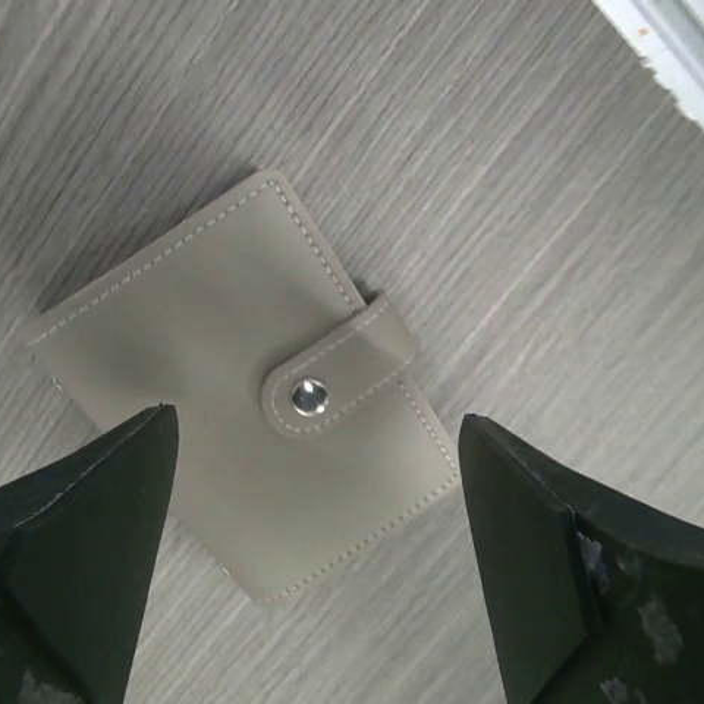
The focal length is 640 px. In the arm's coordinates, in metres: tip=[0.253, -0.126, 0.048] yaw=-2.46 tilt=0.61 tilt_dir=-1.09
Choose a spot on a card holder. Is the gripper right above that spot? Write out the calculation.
Card holder: at (228, 329)
Where the gripper would land: (303, 397)
Gap right in the picture ≈ -0.020 m
Gap up in the picture ≈ 0.017 m
Picture right, in the arm's axes = (cos(yaw), sin(yaw)) = (cos(-2.46), sin(-2.46)) = (-0.777, -0.630)
Picture up, in the arm's axes = (-sin(yaw), cos(yaw)) = (0.630, -0.777)
Move = gap right · picture right + gap up · picture up = -0.020 · (-0.777, -0.630) + 0.017 · (0.630, -0.777) = (0.026, -0.001) m
New position = tip + move = (0.253, -0.126) + (0.026, -0.001) = (0.279, -0.127) m
Length of the move = √(0.026² + (-0.001)²) = 0.026 m
Lined up (within 0.02 m)? 0.026 ≥ 0.02, so no
